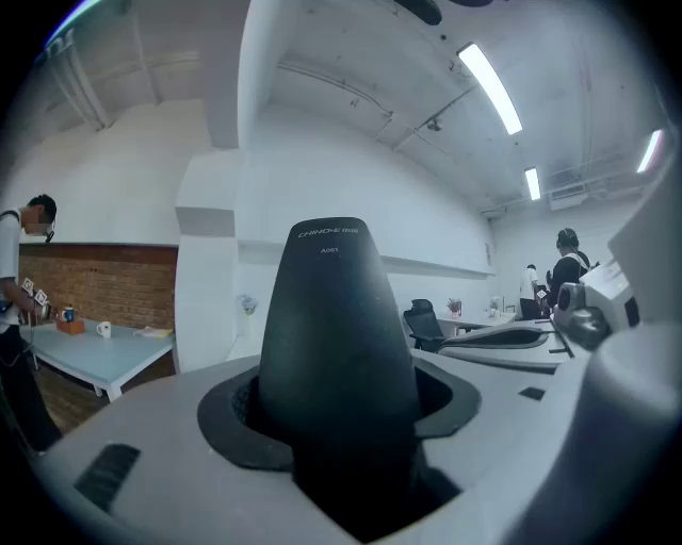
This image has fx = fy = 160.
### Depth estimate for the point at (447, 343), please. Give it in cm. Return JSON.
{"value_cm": 12.0}

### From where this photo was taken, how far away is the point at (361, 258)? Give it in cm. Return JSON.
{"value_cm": 9.2}

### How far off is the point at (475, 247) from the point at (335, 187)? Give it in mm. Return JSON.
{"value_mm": 3066}

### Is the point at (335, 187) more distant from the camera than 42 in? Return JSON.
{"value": true}

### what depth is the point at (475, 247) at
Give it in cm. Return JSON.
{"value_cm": 268.6}

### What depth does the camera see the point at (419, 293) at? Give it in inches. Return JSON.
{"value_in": 79.0}

